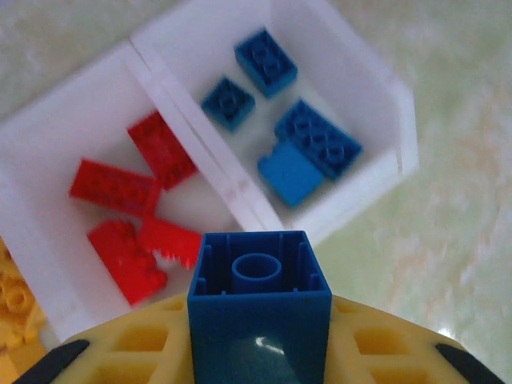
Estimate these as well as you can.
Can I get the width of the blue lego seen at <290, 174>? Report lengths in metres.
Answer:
0.041
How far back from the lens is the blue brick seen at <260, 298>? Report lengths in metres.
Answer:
0.064
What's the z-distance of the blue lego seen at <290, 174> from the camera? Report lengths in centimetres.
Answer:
23.0
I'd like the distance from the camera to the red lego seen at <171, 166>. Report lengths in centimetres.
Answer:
24.8
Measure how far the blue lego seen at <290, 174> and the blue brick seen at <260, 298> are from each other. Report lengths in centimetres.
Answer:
17.1
